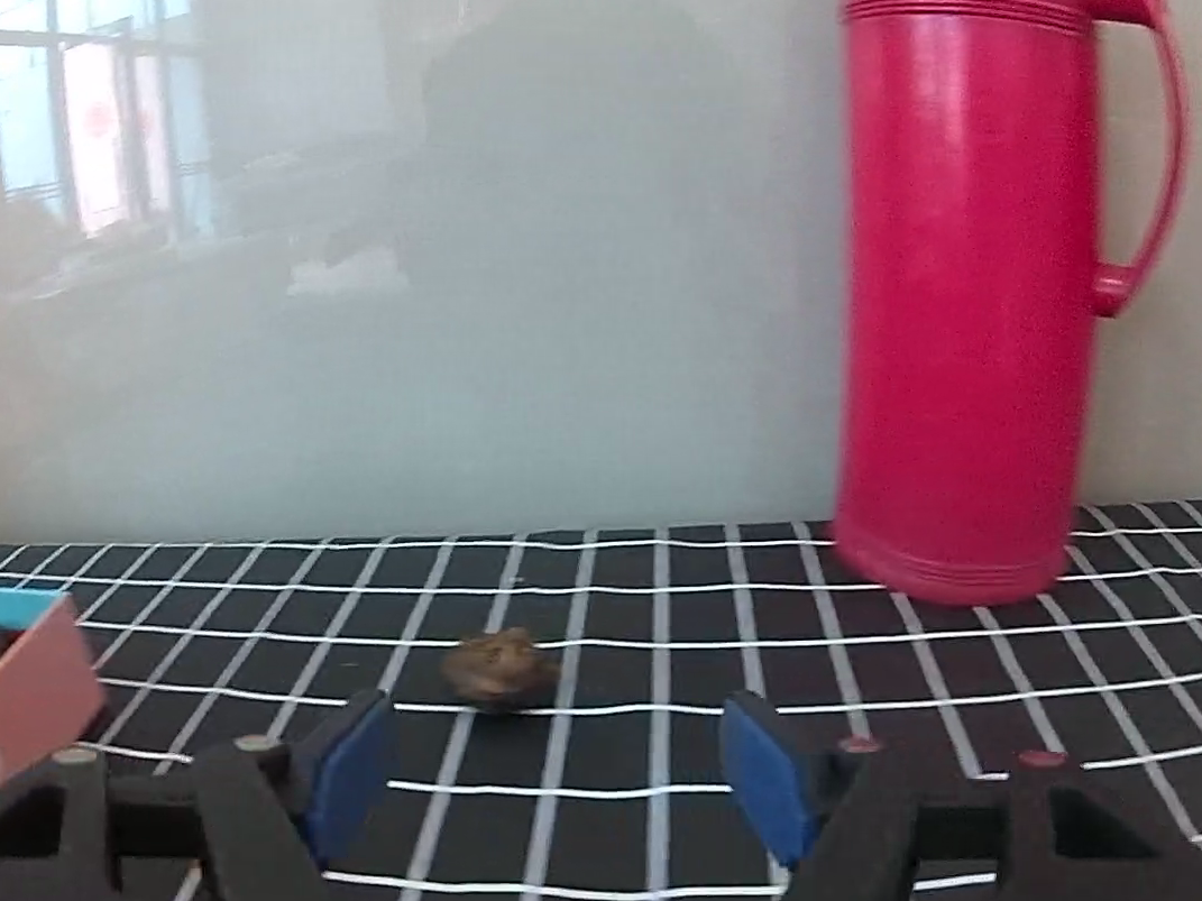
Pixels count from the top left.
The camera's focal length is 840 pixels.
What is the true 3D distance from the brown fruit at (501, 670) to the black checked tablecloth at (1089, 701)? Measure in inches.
9.8 in.

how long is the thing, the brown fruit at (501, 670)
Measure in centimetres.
4.7 cm.

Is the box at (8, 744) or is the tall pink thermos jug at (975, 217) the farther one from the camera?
The tall pink thermos jug.

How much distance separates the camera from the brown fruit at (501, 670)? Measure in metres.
0.323 m.

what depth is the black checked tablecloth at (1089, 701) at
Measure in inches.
11.7 in.

